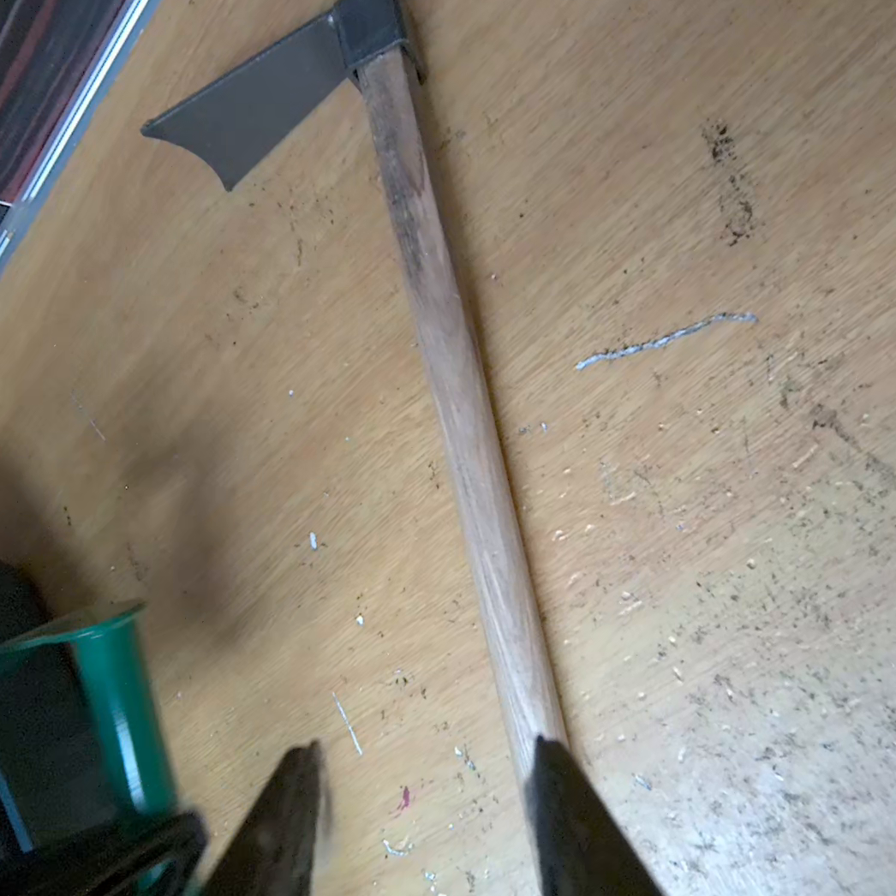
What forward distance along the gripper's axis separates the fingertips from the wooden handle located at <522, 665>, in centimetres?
10.7 cm.

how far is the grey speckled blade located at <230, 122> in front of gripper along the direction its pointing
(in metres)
0.255 m.

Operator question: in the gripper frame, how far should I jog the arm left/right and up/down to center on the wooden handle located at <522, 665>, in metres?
Right by 0.044 m, down by 0.087 m.

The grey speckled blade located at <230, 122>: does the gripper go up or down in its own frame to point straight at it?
Up.

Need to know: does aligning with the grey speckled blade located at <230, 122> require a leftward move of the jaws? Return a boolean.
True

